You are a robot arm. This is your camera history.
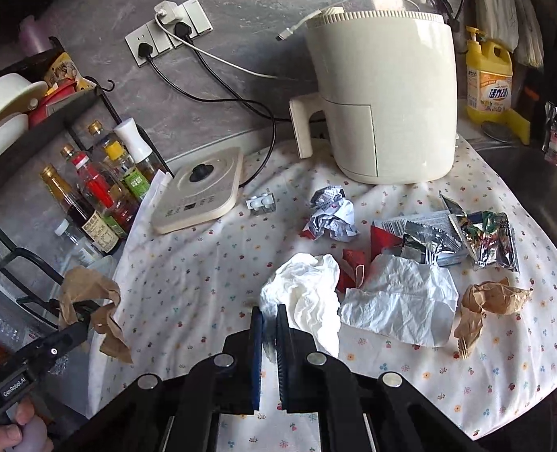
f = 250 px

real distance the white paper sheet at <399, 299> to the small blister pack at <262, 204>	24.3 centimeters
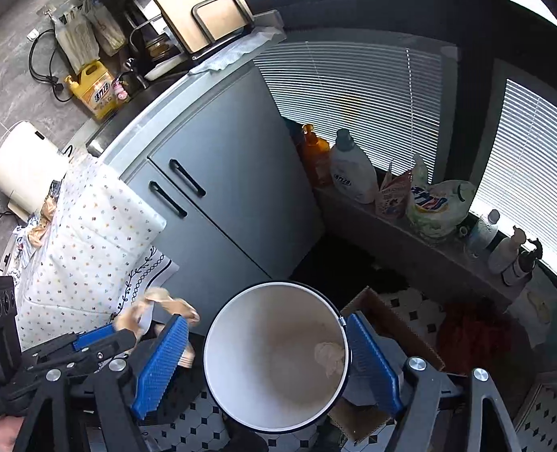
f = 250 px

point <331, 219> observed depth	98.2 centimeters
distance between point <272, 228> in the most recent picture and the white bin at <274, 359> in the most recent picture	42.8 centimeters
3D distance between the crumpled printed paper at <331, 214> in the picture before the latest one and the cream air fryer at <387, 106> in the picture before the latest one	15.4 centimeters
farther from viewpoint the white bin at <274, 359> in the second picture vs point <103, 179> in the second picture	The white bin at <274, 359> in the second picture
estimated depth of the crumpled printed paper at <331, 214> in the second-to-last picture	27.7 centimeters
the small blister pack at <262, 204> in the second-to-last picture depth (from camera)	37.7 centimeters
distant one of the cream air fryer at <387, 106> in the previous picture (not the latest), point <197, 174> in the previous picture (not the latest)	Point <197, 174> in the previous picture (not the latest)
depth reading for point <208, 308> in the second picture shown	75.2 centimeters
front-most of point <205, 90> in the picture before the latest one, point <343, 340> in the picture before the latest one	Point <343, 340> in the picture before the latest one
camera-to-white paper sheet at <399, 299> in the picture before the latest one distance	20.2 centimeters
